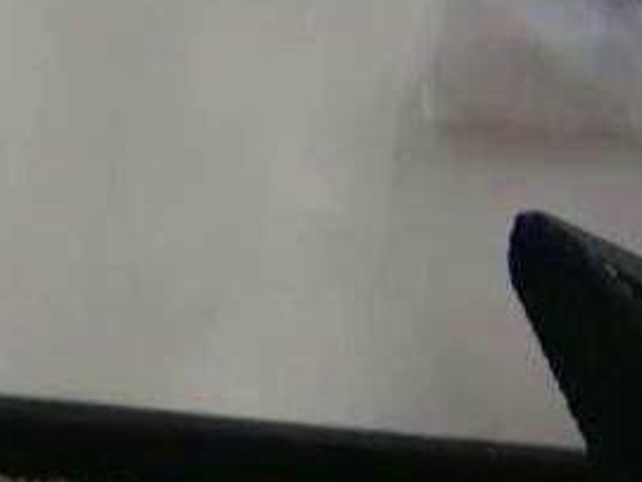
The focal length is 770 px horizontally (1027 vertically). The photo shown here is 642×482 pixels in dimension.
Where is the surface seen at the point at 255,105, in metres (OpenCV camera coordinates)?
(-0.035, -0.053, 0.404)

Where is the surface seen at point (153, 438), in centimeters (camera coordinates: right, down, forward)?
(-10.5, 9.3, 47.6)

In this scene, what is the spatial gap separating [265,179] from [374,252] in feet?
0.243

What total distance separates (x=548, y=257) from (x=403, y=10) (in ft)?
0.946

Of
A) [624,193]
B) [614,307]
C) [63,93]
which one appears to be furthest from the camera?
[624,193]

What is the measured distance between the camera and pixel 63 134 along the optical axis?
0.390 m

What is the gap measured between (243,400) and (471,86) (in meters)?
0.196

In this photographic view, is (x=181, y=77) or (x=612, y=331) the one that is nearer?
(x=612, y=331)

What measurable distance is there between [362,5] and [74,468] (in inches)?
10.77

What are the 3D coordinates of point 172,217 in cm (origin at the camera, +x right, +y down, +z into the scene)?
(-8.2, -1.0, 42.2)

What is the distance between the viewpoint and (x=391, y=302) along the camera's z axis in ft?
1.549

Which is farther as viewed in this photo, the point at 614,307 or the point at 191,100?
the point at 191,100

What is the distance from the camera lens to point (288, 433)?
497 mm

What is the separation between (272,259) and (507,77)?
14.1 centimetres

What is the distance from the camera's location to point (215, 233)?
431 millimetres

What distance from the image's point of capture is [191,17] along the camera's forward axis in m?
0.378

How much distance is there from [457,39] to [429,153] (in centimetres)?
6.2

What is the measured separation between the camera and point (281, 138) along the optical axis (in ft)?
1.362

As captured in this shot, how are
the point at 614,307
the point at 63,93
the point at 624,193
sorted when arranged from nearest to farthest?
the point at 614,307, the point at 63,93, the point at 624,193

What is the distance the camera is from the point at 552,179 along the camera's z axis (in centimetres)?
45.6

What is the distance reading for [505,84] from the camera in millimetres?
404

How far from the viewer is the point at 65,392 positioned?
0.458m

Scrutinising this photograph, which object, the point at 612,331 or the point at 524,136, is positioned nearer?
the point at 612,331
